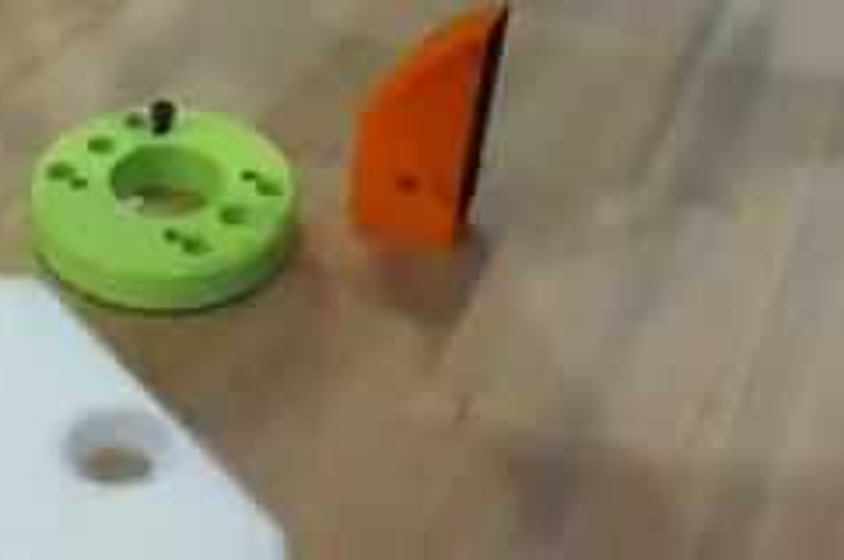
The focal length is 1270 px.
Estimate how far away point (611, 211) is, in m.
0.456
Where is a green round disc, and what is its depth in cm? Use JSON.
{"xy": [162, 211], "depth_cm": 43.7}
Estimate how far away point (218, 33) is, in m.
0.539
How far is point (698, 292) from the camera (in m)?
0.426
